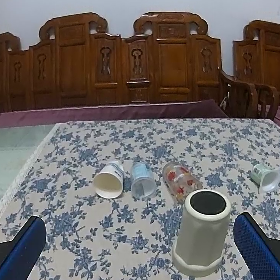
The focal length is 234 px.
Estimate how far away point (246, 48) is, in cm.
147.8
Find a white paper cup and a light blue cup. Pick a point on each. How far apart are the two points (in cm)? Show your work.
White paper cup: at (108, 184), depth ≈ 53.2 cm
Light blue cup: at (143, 180), depth ≈ 52.3 cm
Offset in the image plane ≈ 7.9 cm
Depth offset = 53.2 - 52.3 = 0.9 cm
Total distance = sqrt(offset in the image plane^2 + depth offset^2) = sqrt(7.9^2 + 0.9^2) = 8.0 cm
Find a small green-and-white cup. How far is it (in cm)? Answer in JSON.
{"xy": [266, 176], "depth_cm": 51.7}
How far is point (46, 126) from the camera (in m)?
0.97
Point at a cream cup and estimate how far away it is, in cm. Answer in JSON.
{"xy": [203, 234], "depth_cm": 30.4}
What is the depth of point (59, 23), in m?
1.45
